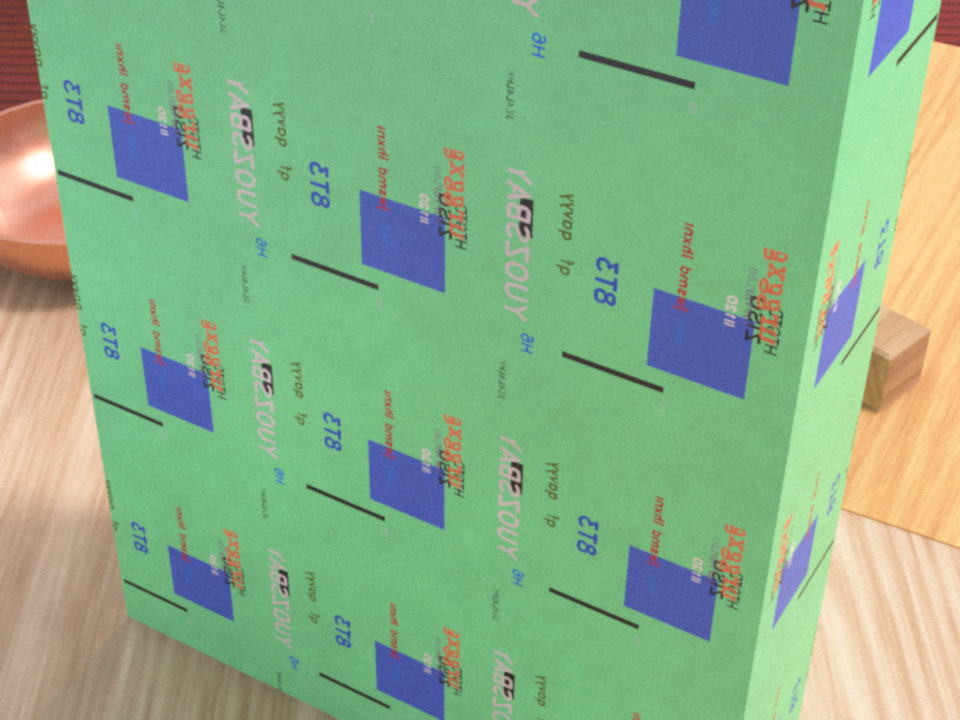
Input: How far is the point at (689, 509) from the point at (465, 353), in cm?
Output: 6.4
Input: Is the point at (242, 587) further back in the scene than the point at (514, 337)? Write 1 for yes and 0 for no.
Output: 1
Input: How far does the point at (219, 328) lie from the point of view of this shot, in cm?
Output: 44.0
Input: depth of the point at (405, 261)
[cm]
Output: 39.1
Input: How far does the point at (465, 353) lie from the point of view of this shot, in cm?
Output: 39.7
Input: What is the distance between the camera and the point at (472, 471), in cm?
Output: 41.8
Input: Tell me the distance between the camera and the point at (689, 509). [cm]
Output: 38.5
